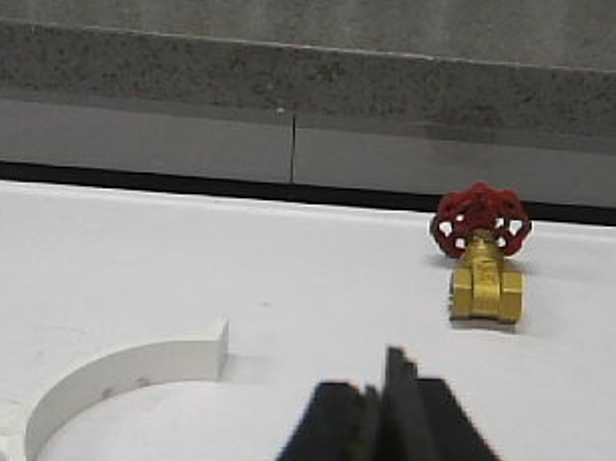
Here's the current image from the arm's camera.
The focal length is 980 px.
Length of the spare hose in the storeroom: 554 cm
Between the brass valve near (486, 261) and the surface at (91, 441), what's closest to the camera? Answer: the surface at (91, 441)
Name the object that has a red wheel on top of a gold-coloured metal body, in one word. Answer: Valve
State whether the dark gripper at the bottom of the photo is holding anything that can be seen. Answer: Nothing visible
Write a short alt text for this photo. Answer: A brass valve with a red handwheel and a curved white piece sit on a white surface, with a dark gripper at the bottom edge.
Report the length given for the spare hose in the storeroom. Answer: 554 cm
From the camera's viewpoint, is the surface at (454, 383) closer in than the surface at (464, 223)? Answer: yes
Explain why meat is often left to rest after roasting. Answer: Resting helps the meat hold on to its juices, so less runs out when it is carved.
